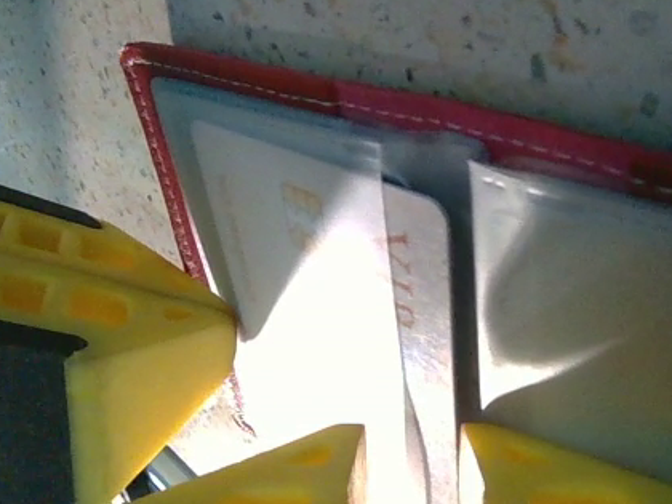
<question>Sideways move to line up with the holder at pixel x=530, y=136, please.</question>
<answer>Right: 1.3 cm.</answer>
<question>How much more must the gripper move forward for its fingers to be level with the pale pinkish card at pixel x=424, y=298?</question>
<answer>0.5 cm.</answer>
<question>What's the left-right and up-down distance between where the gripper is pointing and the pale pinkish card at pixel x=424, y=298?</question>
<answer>Right: 0.1 cm, up: 2.4 cm.</answer>
